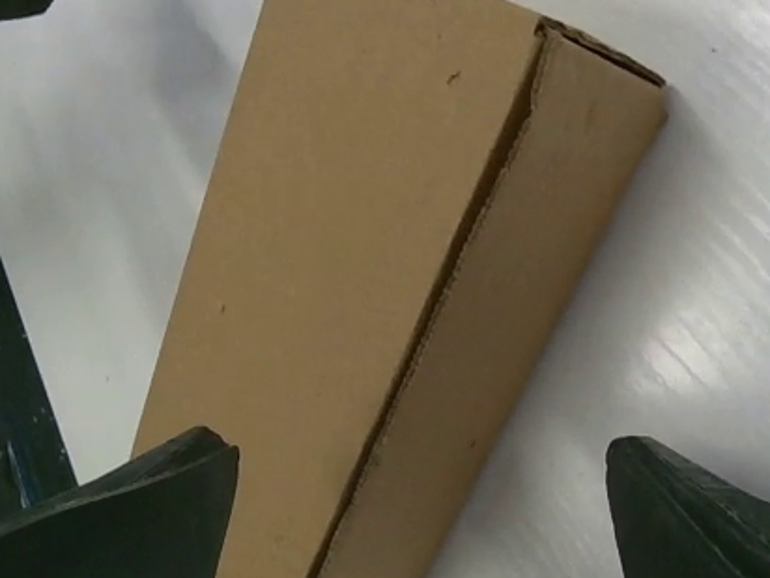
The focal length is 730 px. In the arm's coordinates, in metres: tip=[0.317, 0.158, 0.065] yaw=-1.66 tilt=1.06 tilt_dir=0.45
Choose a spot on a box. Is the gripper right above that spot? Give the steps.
Box: at (432, 144)
Spot straight below the gripper: (564, 423)
Error right in the image ≈ -0.001 m
Error up in the image ≈ 0.062 m
Image right, in the arm's axes = (cos(yaw), sin(yaw)) = (cos(-1.66), sin(-1.66)) = (-0.089, -0.996)
Image up, in the arm's axes = (-sin(yaw), cos(yaw)) = (0.996, -0.089)
Move = error right · image right + error up · image up = -0.001 · (-0.089, -0.996) + 0.062 · (0.996, -0.089) = (0.062, -0.005) m
New position = tip + move = (0.317, 0.158) + (0.062, -0.005) = (0.379, 0.153) m
Distance to move = √(0.062² + (-0.005)²) = 0.062 m
Lined up (within 0.02 m)? 0.062 ≥ 0.02, so no
